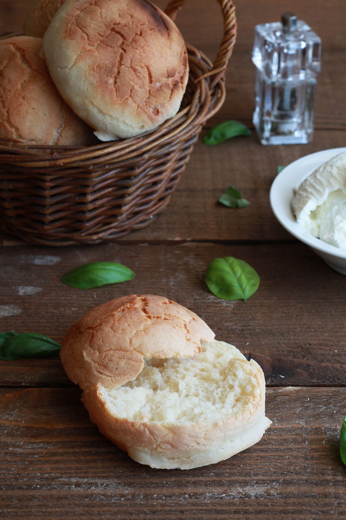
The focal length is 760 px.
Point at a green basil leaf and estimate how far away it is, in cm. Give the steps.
Position in the image: (97, 275)
Endpoints: (61, 279), (132, 271)
Apparent size = √((132 - 61)² + (279 - 271)²) = 71 px
True size ≈ 4.2 cm
Depth = focal length × true size / apparent size = 760 × 4.2 / 71 = 45.0 cm
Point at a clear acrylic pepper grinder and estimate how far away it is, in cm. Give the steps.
Position in the image: (285, 80)
Endpoints: (283, 143), (287, 12)
Apparent size = √((287 - 283)² + (143 - 12)²) = 131 px
True size ≈ 9.7 cm
Depth = focal length × true size / apparent size = 760 × 9.7 / 131 = 56.3 cm
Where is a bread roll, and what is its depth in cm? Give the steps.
Position in the image: (165, 383)
Endpoints: (73, 326), (258, 440)
Apparent size = √((258 - 73)² + (440 - 326)²) = 217 px
True size ≈ 10.0 cm
Depth = focal length × true size / apparent size = 760 × 10.0 / 217 = 35.0 cm
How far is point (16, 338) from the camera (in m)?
0.400
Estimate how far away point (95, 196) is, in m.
0.434
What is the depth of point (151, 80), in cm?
42.3
